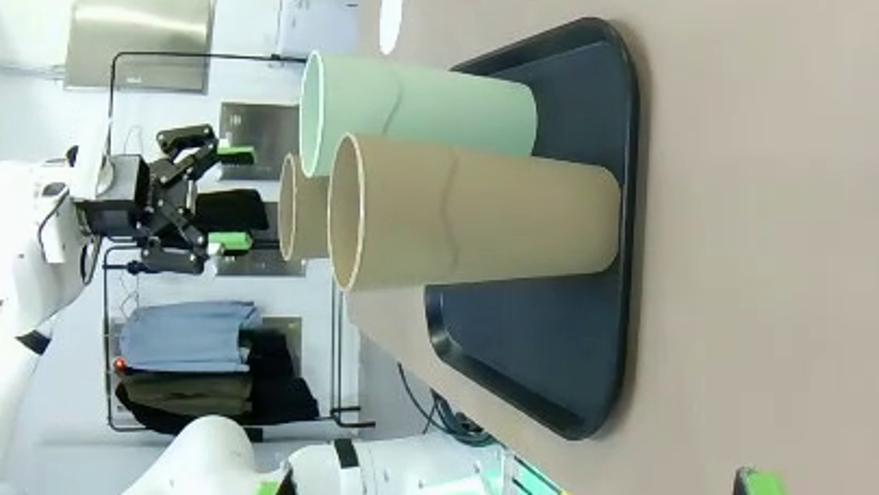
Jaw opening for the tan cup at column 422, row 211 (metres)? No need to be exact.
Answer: The tan cup at column 422, row 211: about 0.07 metres.
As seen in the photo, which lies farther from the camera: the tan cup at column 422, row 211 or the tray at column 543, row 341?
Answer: The tray, I'd say.
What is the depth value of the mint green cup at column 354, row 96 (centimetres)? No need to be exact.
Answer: The depth is 49 centimetres.
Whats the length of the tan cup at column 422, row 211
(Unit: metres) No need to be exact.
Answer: It comes to about 0.17 metres.
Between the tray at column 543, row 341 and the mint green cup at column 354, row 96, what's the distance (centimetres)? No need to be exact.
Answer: Close to 21 centimetres.
